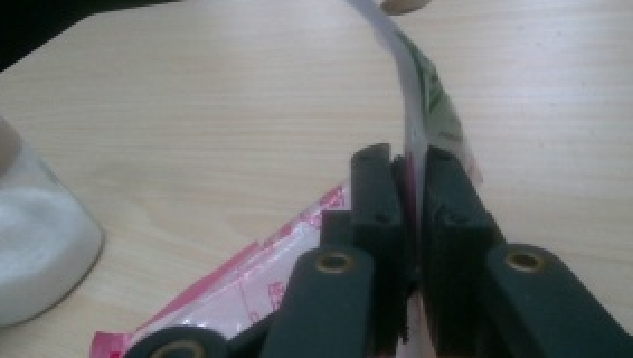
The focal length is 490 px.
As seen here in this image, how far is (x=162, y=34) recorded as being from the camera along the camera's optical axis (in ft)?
1.870

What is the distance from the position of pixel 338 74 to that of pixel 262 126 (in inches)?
2.92

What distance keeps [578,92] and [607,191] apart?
80mm

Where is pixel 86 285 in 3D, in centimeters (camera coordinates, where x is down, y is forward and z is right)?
(6.0, 29.0, -13.0)

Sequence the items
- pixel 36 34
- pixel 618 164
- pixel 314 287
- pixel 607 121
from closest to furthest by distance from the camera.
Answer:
1. pixel 314 287
2. pixel 618 164
3. pixel 607 121
4. pixel 36 34

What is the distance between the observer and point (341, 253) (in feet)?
0.236

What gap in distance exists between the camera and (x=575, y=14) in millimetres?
330

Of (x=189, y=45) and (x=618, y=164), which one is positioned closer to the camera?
(x=618, y=164)

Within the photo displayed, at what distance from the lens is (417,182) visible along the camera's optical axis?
0.092 meters

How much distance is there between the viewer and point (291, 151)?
320mm

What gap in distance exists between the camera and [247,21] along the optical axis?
52.1 cm

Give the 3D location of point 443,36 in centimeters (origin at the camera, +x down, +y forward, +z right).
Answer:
(-11.1, 36.7, 9.9)

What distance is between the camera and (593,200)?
21.4 cm

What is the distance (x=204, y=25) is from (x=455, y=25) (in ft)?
0.987

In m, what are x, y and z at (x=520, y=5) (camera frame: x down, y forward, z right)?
(-0.137, 0.366, 0.161)

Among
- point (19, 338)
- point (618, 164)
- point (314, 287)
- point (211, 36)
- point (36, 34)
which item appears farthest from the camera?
point (36, 34)

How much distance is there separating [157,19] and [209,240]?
17.34 inches

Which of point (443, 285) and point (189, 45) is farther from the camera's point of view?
point (189, 45)

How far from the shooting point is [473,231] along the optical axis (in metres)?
0.073

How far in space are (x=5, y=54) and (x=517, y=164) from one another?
122.1cm

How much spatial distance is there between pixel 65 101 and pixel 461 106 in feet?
1.331

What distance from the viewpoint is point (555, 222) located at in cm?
21.3

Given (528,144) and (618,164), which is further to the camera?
(528,144)
